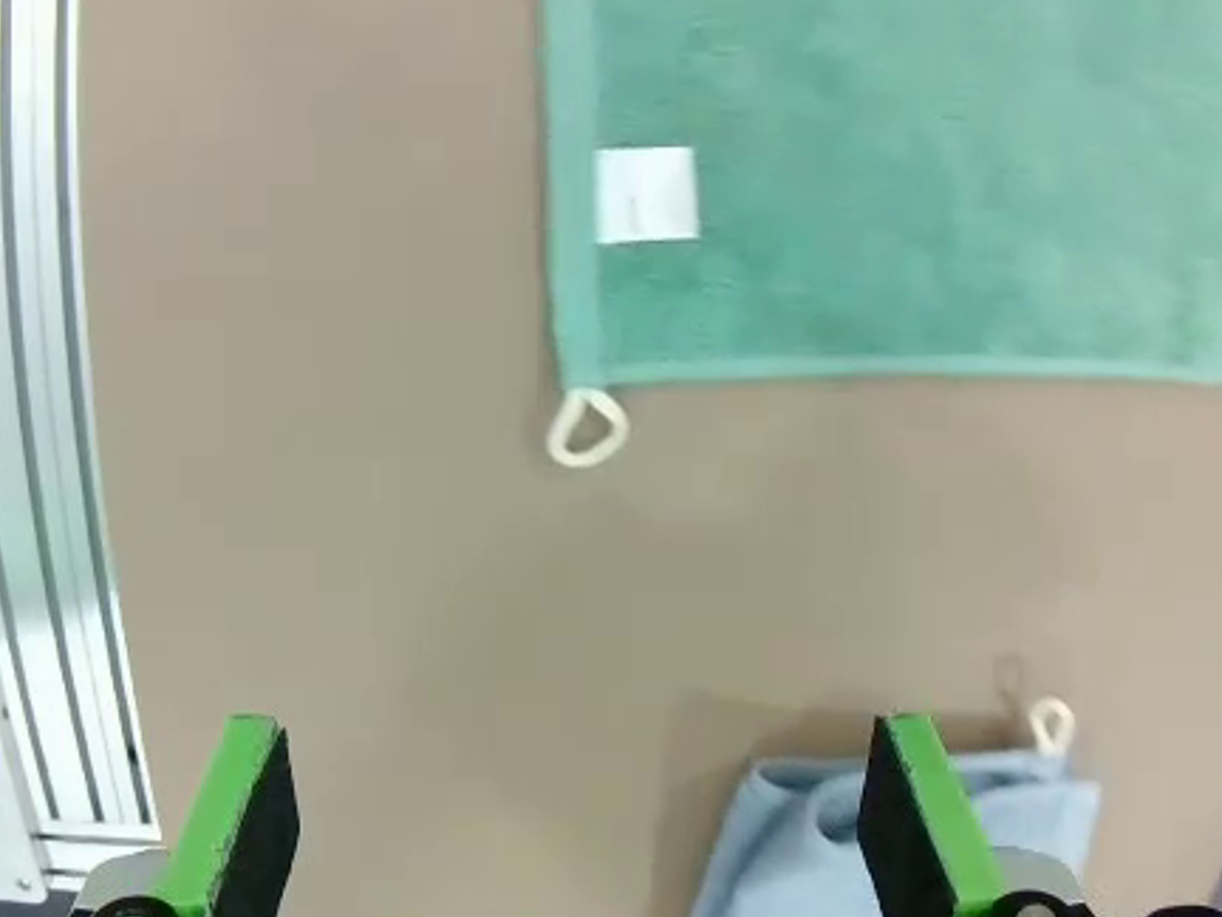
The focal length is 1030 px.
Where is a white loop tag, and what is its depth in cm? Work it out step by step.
Position in the image: (581, 400)
Edge pixels: (573, 467), (605, 395)
Apparent size = √((605 − 573)² + (467 − 395)²) = 79 px
Actual size ≈ 2.8 cm
Distance = focal length × actual size / apparent size = 1030 × 2.8 / 79 = 36.5 cm
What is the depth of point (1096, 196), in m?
0.356
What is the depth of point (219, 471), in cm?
35.3
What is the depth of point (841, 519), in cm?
38.8
